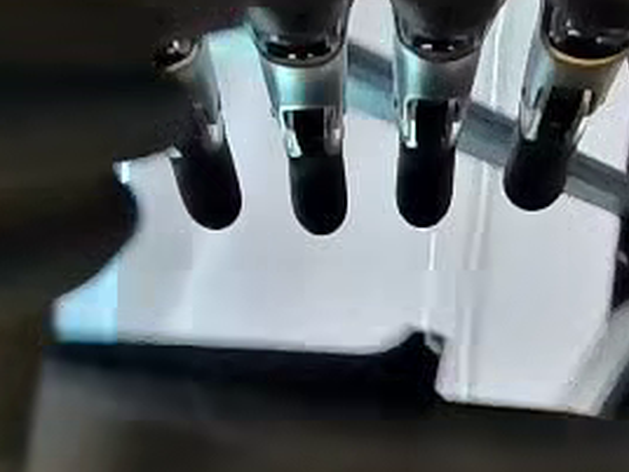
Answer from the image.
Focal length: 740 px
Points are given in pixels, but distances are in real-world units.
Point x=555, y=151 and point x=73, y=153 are 12 centimetres apart.
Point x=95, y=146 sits 7 centimetres from the camera.
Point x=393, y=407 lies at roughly 16 centimetres from the camera.
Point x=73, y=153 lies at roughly 7 centimetres from the camera.
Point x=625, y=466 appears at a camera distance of 13 centimetres.
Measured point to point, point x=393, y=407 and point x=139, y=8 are 11 centimetres apart.
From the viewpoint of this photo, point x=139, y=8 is 7 centimetres away.
